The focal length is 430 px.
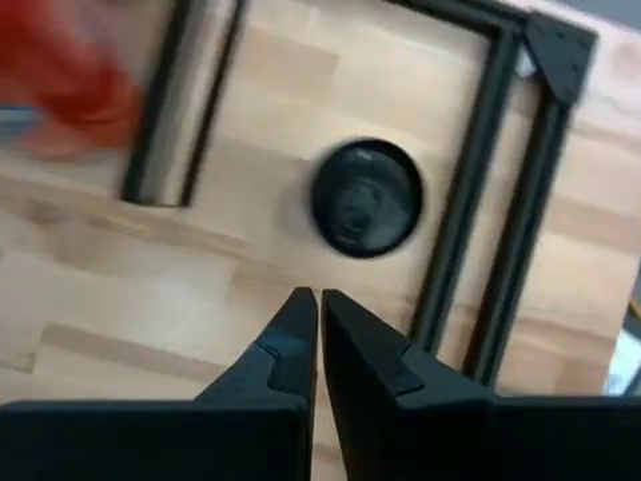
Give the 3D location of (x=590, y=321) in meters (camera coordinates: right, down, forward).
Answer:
(0.228, 0.069, 0.386)

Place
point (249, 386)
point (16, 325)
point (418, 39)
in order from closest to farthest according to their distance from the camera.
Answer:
point (249, 386) → point (16, 325) → point (418, 39)

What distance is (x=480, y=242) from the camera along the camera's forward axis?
0.373 m

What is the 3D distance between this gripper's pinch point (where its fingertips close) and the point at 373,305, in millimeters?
258

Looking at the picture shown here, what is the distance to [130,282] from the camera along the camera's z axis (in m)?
0.330

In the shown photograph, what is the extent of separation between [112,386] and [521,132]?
394 mm

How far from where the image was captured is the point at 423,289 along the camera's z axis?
1.211 feet

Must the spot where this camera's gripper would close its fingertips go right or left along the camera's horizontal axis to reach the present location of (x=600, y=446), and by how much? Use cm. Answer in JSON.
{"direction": "right", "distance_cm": 2.1}

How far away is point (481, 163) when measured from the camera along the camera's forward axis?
0.359 meters

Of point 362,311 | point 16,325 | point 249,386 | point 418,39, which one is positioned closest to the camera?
point 249,386

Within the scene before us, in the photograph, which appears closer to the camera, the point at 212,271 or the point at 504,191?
the point at 212,271

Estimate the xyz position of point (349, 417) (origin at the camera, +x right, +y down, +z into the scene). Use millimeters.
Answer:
(5, 33, 82)

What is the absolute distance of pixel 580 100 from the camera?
386mm

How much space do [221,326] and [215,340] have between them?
0.012 meters

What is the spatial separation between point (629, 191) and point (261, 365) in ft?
1.424

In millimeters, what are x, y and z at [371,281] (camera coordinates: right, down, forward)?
(41, 33, 360)

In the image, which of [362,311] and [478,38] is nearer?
[362,311]

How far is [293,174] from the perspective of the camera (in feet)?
1.135

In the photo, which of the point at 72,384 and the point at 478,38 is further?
the point at 478,38

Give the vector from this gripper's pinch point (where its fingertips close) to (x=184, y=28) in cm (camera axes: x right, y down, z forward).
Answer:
(-5.3, -9.8, 5.1)

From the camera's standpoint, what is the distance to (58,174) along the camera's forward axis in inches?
12.51

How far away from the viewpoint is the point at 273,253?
0.347 metres

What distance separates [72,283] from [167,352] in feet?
0.298

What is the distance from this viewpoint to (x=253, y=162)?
34.1cm

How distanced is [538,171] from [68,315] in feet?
1.290

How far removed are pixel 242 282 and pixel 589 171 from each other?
0.310m

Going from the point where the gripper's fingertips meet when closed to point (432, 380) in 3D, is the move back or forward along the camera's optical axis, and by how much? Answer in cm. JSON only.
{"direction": "back", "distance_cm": 4.5}
